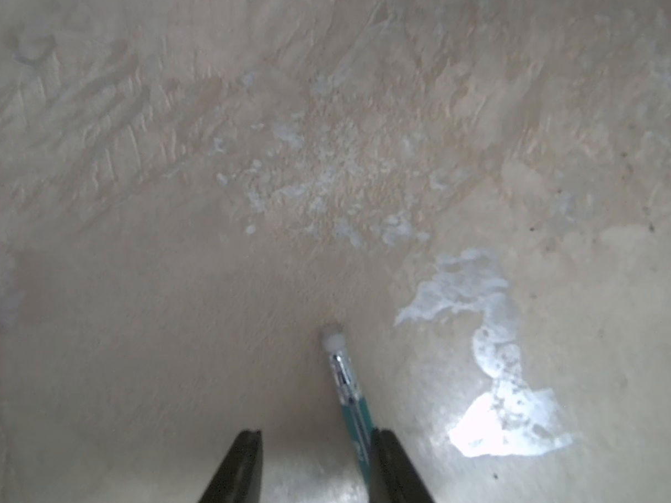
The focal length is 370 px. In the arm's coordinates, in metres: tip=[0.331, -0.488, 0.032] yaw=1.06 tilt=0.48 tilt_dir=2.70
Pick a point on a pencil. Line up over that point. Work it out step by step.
Pencil: pixel (347, 382)
Spot straight below the gripper: (323, 441)
Gap right in the picture ≈ 0.006 m
Gap up in the picture ≈ 0.015 m
Picture right, in the arm's axes = (cos(yaw), sin(yaw)) = (cos(1.06), sin(1.06)) = (0.489, 0.872)
Picture up, in the arm's axes = (-sin(yaw), cos(yaw)) = (-0.872, 0.489)
Move = gap right × picture right + gap up × picture up = 0.006 × (0.489, 0.872) + 0.015 × (-0.872, 0.489) = (-0.010, 0.013) m
Goal = tip + move = (0.331, -0.488) + (-0.010, 0.013) = (0.321, -0.475) m
Distance to move = √((-0.010)² + 0.013²) = 0.016 m
Lined up before the move (within 0.02 m)? 0.016 < 0.02, so yes
